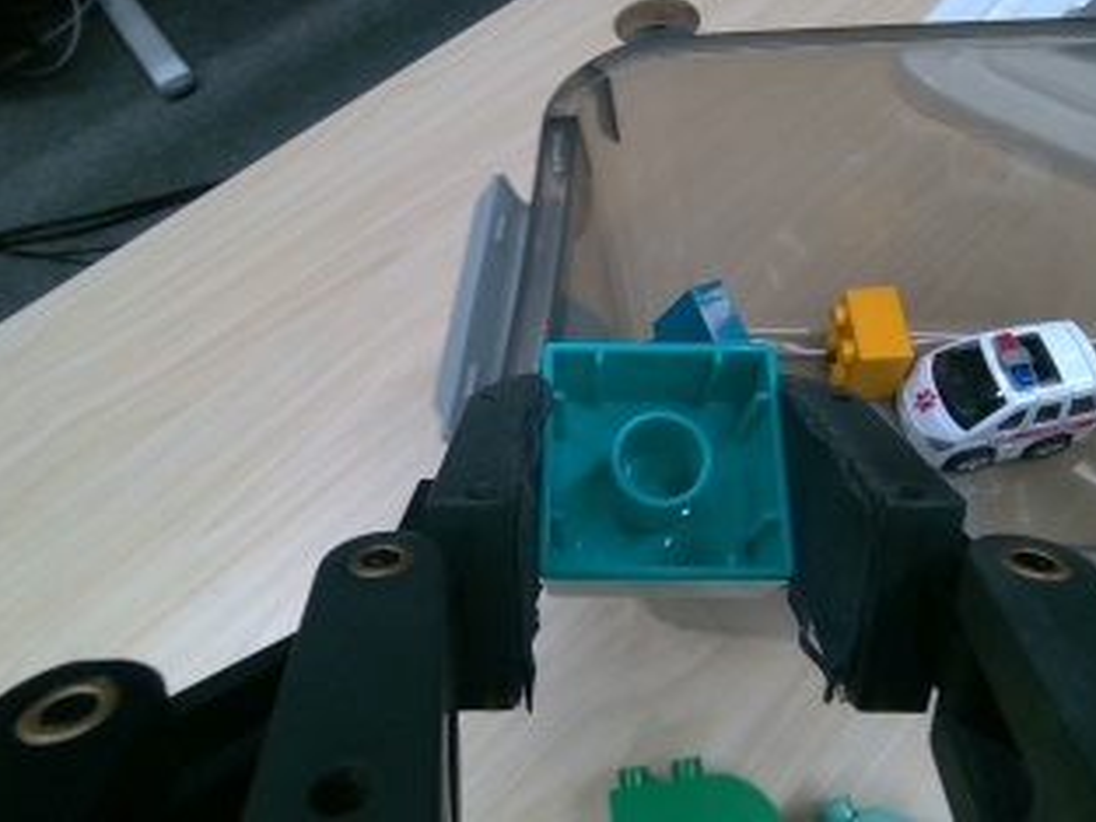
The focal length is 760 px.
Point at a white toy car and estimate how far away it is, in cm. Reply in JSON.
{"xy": [1006, 393], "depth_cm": 25.3}
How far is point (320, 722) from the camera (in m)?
0.05
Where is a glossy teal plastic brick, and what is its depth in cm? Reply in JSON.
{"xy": [660, 466], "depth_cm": 11.1}
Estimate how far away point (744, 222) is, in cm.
28.6
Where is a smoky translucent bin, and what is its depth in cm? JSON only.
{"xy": [1083, 194], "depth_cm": 34.6}
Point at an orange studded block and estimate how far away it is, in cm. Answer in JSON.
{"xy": [873, 344], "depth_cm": 27.6}
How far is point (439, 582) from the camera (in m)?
0.07
